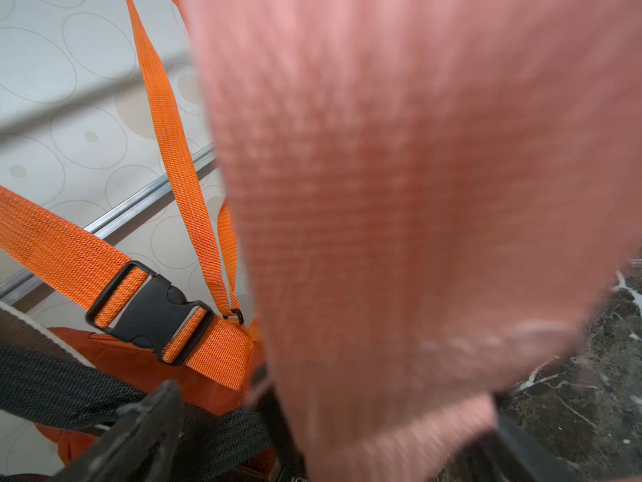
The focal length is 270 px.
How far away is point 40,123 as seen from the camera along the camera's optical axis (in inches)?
16.35

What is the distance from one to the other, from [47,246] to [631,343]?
1.875 ft

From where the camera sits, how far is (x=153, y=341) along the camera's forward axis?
0.18 meters

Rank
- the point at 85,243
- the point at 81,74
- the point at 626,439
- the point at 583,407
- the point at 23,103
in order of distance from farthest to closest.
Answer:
the point at 81,74
the point at 23,103
the point at 583,407
the point at 626,439
the point at 85,243

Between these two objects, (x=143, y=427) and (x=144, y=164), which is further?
(x=144, y=164)

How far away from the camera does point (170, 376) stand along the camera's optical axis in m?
0.23

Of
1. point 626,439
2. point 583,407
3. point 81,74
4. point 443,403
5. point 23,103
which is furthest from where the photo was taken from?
point 81,74

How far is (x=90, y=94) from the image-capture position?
463 millimetres

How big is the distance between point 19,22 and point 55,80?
0.265 feet

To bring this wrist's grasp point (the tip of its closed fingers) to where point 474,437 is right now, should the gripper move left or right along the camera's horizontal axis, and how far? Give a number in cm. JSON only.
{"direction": "right", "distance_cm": 3.8}

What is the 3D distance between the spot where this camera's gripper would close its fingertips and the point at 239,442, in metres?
0.08

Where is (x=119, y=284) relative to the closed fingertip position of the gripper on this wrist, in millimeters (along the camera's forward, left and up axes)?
(71, 125, 24)

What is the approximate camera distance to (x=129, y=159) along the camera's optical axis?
499mm

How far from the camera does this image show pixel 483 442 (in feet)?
0.21

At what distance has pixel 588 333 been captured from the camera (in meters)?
0.36

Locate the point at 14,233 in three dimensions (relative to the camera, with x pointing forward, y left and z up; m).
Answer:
(0.151, 0.177, 0.004)

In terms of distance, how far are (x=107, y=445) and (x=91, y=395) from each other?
0.290ft

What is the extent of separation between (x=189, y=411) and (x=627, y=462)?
40.2 cm

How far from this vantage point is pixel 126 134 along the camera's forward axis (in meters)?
0.50

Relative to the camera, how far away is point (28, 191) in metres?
0.40

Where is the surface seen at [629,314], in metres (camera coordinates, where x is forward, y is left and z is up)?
(0.350, -0.394, -0.087)

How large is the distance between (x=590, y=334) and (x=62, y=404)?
524 mm

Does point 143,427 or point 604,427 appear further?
point 604,427

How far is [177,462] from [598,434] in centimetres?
40.3

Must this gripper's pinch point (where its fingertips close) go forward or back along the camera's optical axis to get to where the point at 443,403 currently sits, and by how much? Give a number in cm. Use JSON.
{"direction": "back", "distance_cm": 3.1}

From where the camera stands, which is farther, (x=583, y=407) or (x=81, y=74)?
(x=81, y=74)

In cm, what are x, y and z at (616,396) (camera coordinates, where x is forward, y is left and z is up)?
(30.2, -32.5, -16.0)
